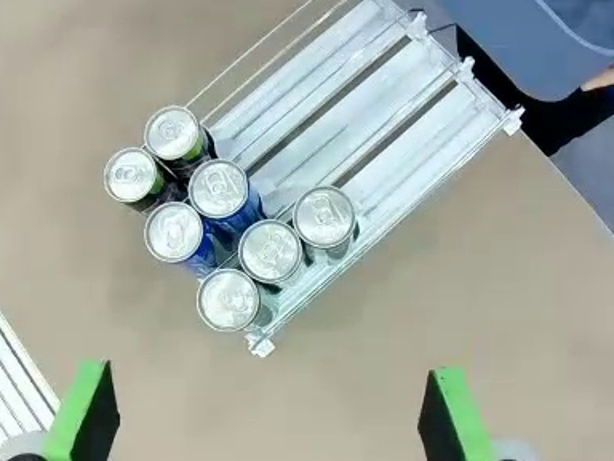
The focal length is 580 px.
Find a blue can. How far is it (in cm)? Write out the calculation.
Position in the image: (176, 236)
Edge pixels: (174, 262), (194, 210)
Size in the image = √((194 − 174)² + (262 − 210)²) = 56 px
Actual size ≈ 4.7 cm
Distance from the camera = focal length × actual size / size in the image = 580 × 4.7 / 56 = 48.7 cm
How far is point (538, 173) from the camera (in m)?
0.584
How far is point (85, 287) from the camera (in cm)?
63.8
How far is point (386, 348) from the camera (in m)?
0.575
